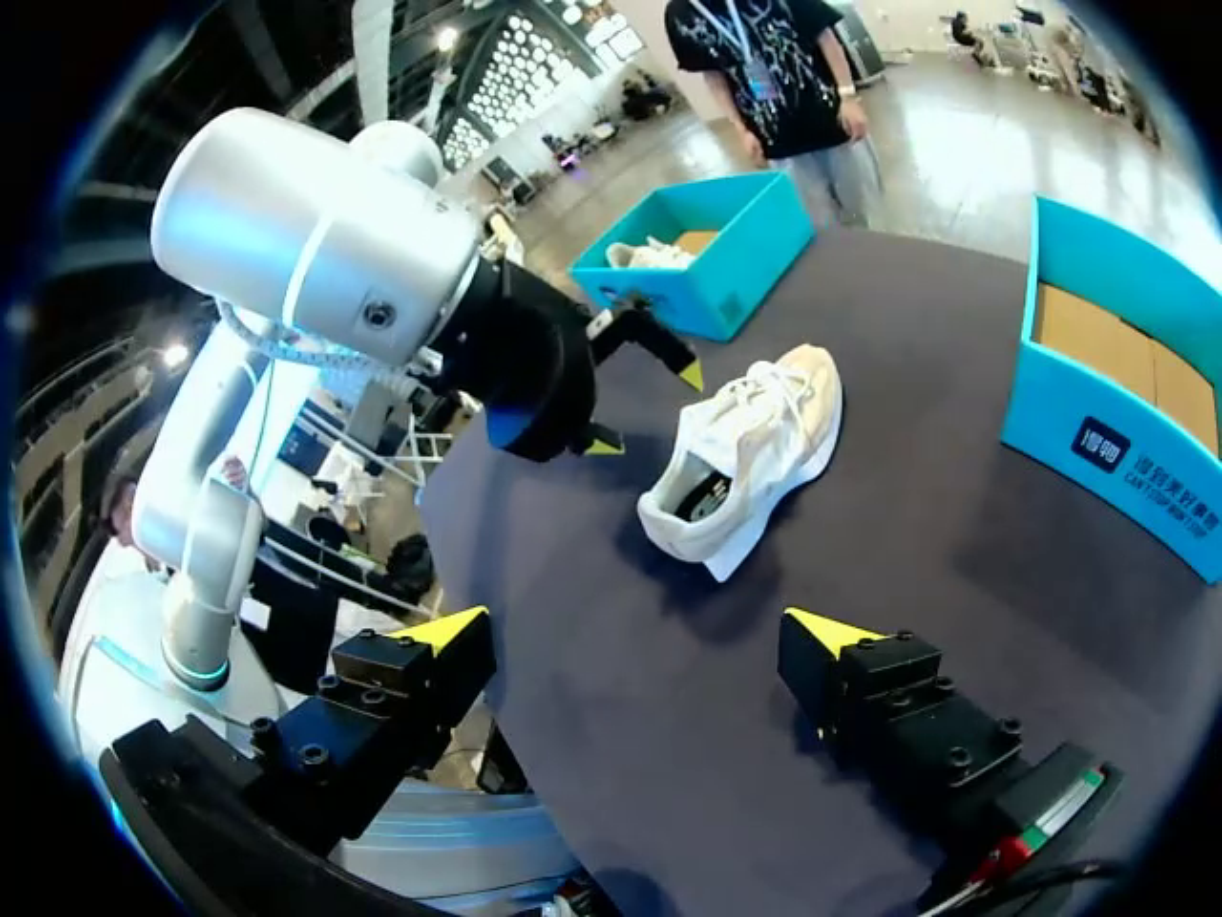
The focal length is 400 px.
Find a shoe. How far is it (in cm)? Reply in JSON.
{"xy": [760, 438], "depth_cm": 34.7}
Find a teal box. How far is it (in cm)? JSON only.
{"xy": [760, 224], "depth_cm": 51.1}
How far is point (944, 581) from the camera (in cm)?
27.1
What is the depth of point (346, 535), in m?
3.044
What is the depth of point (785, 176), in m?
0.498
